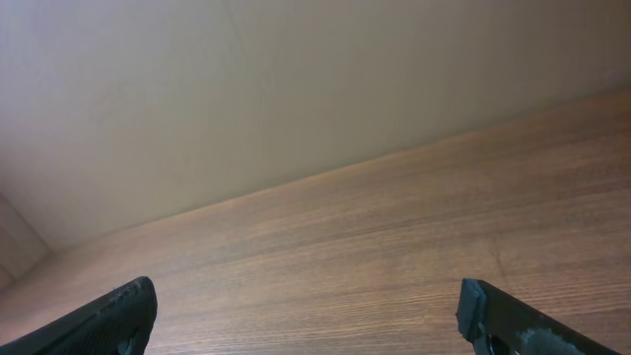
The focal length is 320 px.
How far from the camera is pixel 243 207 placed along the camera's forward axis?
656mm

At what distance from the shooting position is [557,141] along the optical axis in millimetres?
434

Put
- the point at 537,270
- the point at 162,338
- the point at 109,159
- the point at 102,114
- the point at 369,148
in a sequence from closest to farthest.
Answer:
the point at 537,270
the point at 162,338
the point at 369,148
the point at 102,114
the point at 109,159

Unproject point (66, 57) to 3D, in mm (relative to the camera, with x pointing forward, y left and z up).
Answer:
(644, 500, 241)

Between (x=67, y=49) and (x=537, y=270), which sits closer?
(x=537, y=270)

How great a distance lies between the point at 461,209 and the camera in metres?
0.39

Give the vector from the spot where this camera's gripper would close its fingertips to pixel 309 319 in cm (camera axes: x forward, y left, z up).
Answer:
(24.1, 0.3, -11.5)

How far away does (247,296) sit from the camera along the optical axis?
0.41m

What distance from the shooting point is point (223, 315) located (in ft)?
1.29

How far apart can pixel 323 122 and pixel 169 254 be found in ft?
1.27

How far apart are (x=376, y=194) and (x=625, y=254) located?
0.29 metres

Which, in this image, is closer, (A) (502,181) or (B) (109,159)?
(A) (502,181)

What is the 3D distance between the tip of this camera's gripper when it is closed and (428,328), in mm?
227

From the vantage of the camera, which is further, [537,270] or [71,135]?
[71,135]

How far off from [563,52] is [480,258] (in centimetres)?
39.9

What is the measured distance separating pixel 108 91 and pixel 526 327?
78.7 centimetres

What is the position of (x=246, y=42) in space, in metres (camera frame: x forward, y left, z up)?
(0.570, 0.117, 0.239)

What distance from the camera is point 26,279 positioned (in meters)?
0.81

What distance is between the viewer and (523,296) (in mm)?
267

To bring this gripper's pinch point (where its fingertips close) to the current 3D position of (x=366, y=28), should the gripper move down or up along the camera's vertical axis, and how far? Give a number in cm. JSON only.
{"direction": "up", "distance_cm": 28.0}

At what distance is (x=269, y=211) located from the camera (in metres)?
0.59

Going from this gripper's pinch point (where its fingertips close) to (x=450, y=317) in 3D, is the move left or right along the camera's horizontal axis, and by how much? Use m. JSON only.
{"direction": "right", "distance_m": 0.120}

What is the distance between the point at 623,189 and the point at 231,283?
46.7cm

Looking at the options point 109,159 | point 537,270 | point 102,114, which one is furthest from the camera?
point 109,159

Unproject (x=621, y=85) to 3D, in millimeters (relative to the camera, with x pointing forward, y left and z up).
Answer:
(497, -484, 143)

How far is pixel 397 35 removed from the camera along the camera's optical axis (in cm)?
52.5

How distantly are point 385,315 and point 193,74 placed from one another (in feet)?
1.78
